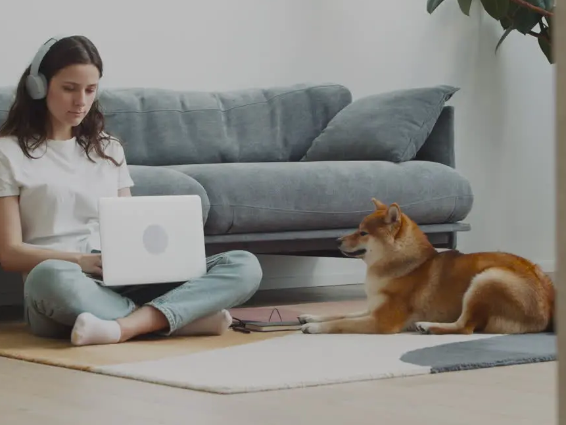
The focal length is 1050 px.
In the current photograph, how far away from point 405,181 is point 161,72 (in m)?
1.22

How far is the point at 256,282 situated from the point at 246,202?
62cm

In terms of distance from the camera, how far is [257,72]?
461cm

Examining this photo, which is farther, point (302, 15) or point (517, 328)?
point (302, 15)

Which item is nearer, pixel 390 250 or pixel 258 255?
pixel 390 250

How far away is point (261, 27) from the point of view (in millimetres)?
4614

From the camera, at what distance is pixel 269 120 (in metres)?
4.26

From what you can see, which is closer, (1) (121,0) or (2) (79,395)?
(2) (79,395)

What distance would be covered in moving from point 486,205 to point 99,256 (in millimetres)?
2933

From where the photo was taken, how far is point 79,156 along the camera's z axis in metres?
2.92

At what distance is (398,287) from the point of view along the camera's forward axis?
274 centimetres

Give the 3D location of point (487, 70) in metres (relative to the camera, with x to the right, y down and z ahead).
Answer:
(1.01, -0.70, 5.18)

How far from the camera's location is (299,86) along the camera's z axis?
4.37 meters

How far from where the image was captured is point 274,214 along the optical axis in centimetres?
349

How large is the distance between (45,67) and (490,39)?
291 cm

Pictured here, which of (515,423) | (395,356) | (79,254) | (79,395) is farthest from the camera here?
(79,254)

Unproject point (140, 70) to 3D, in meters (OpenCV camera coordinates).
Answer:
(-0.58, -0.58, 4.32)

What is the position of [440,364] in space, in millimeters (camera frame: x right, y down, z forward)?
(319, 306, 2128)

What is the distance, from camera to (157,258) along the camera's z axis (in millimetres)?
2651

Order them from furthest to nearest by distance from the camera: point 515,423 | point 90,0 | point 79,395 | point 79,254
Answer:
point 90,0 → point 79,254 → point 79,395 → point 515,423

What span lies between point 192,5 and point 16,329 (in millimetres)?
1934

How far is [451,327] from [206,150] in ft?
5.54

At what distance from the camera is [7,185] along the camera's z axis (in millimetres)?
2784
